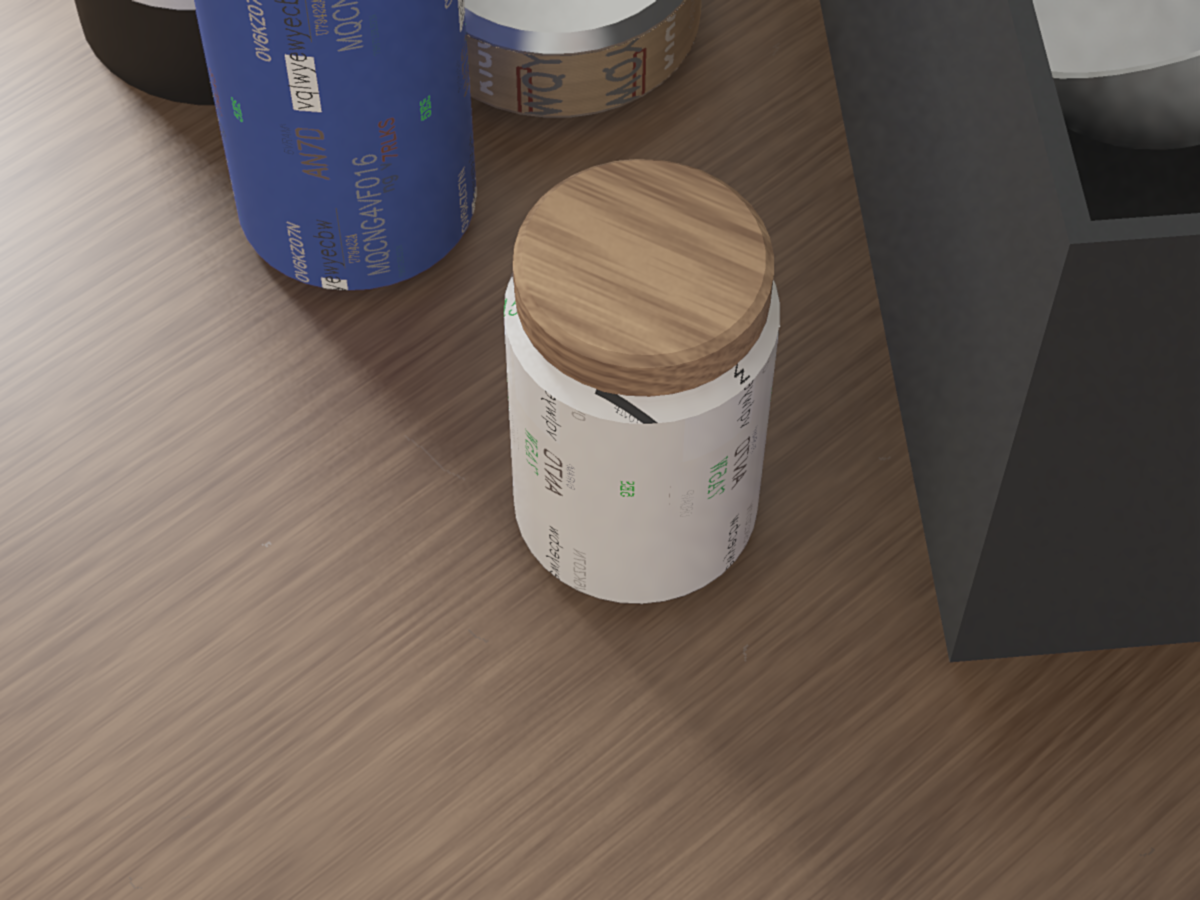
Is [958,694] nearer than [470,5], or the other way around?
[958,694]

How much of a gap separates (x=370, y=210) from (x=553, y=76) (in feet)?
0.261

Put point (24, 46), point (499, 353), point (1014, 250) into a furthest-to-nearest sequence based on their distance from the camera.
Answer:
point (24, 46)
point (499, 353)
point (1014, 250)

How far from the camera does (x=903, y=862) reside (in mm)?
545

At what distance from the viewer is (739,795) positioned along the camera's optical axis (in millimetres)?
554

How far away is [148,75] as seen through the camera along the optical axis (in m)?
0.664

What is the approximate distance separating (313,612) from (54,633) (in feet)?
0.212

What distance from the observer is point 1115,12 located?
635 mm

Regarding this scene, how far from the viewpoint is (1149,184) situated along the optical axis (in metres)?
0.652

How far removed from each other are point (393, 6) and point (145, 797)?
0.647ft

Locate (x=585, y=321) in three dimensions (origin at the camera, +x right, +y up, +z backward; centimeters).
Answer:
(-0.3, 2.8, -49.7)

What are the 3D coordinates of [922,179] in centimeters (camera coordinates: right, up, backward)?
(7.8, 6.6, -56.1)

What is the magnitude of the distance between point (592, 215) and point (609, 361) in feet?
0.126

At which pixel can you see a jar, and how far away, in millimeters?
(639, 377), 496 millimeters

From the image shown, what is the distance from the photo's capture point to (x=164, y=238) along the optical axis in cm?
64.4

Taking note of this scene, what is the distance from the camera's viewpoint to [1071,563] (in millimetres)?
536

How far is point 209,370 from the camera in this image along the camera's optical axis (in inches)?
24.41

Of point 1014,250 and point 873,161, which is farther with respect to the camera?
point 873,161
